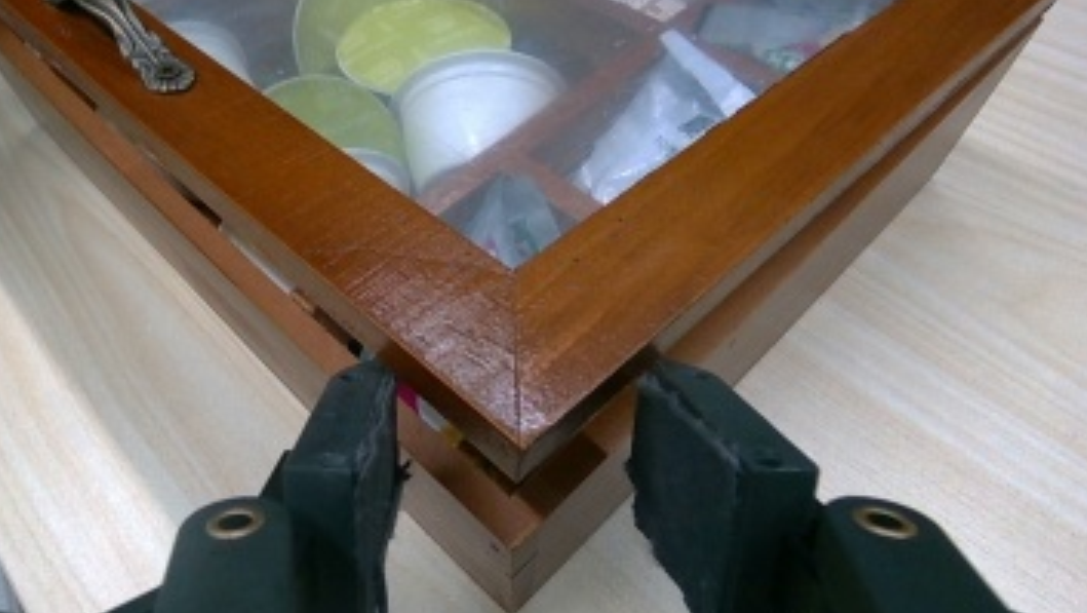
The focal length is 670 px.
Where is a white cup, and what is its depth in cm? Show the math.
Location: (466, 100)
Edges: (404, 140), (527, 58)
Size in pixels = √((527 - 404)² + (140 - 58)²) = 148 px
Actual size ≈ 4.0 cm
Depth = focal length × actual size / size in pixels = 670 × 4.0 / 148 = 18.1 cm
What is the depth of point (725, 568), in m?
0.07
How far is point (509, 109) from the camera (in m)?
0.17
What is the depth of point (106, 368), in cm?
19.2
